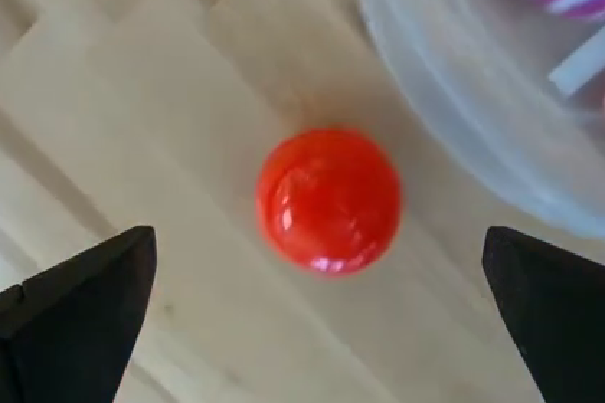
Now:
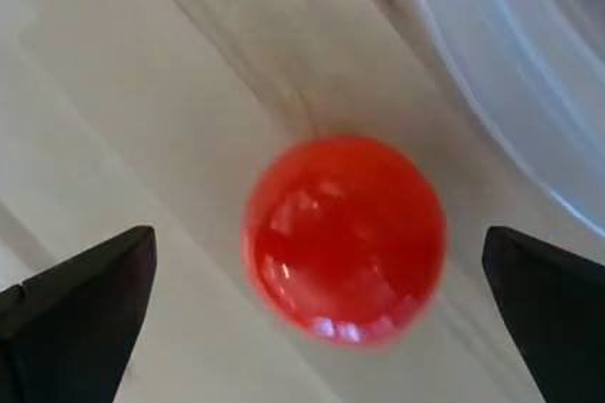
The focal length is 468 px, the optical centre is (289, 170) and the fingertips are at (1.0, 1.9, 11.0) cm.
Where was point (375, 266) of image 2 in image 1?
[351, 223]
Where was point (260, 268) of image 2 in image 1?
[270, 220]
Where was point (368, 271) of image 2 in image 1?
[346, 226]
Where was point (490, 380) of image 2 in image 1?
[438, 304]
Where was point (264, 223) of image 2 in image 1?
[272, 195]
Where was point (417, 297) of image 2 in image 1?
[381, 242]
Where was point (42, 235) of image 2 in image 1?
[101, 205]
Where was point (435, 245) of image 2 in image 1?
[395, 207]
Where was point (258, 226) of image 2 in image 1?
[268, 196]
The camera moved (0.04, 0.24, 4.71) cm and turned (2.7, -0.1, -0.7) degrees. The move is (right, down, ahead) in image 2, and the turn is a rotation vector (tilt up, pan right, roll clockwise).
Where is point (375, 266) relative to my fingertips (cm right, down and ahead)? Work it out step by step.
In image 1: (351, 223)
Lens distortion: small
Without the rotation = (351, 223) rotated by (-2.7, 0.1, 0.7) degrees = (351, 246)
Disparity in x = 351 - 375 = -24 px
Pixels from centre = 351 - 289 = 62 px
Depth = (focal length * move right - pixels from centre * move ahead) / disparity = (468 * 0.04 - 62 * 4.71) / (-24) = (18.72 - 292.02) / (-24) = -273.3 / (-24) = 11.4 cm
Right of the camera = (x - centre x) * depth / focal length = (375 - 289) * 11.4 / 468 = 2.1 cm
Down from the camera = (y - centre y) * depth / focal length = (266 - 170) * 11.4 / 468 = 2.3 cm
Offset = (right, down, depth) - fingertips = (2.1, 2.3, 11.4) - (1.0, 1.9, 11.0) = (1.1, 0.4, 0.4) cm
Between the fingers? yes
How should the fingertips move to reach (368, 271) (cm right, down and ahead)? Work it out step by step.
In image 1: (346, 226)
Lens distortion: small
Without the rotation = (346, 226) rotated by (-2.7, 0.1, 0.7) degrees = (346, 249)
Disparity in x = 346 - 368 = -22 px
Pixels from centre = 346 - 289 = 57 px
Depth = (focal length * move right - pixels from centre * move ahead) / disparity = (468 * 0.04 - 57 * 4.71) / (-22) = (18.72 - 268.47) / (-22) = -249.75 / (-22) = 11.4 cm
Right of the camera = (x - centre x) * depth / focal length = (368 - 289) * 11.4 / 468 = 1.9 cm
Down from the camera = (y - centre y) * depth / focal length = (271 - 170) * 11.4 / 468 = 2.5 cm
Offset = (right, down, depth) - fingertips = (1.9, 2.5, 11.4) - (1.0, 1.9, 11.0) = (0.9, 0.6, 0.4) cm
Between the fingers? yes
